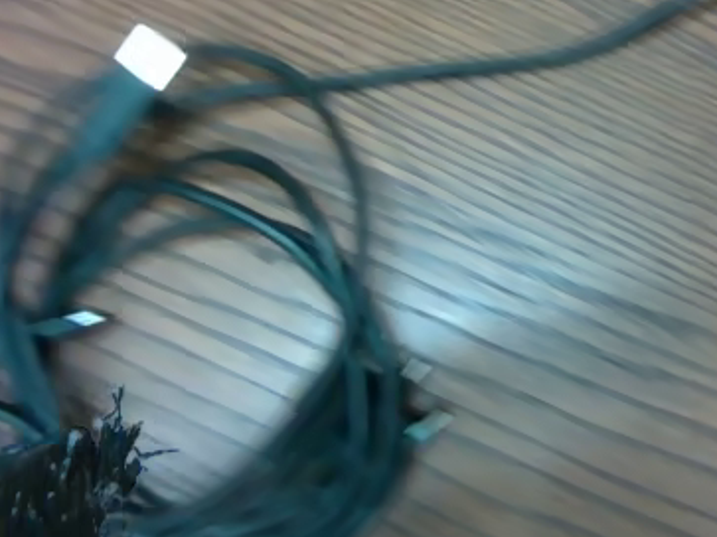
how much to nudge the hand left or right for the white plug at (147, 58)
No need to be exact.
Estimate: 10 centimetres left.

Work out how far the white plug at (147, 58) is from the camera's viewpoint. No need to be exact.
22 centimetres.

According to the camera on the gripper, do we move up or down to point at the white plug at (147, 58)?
That's a move up.

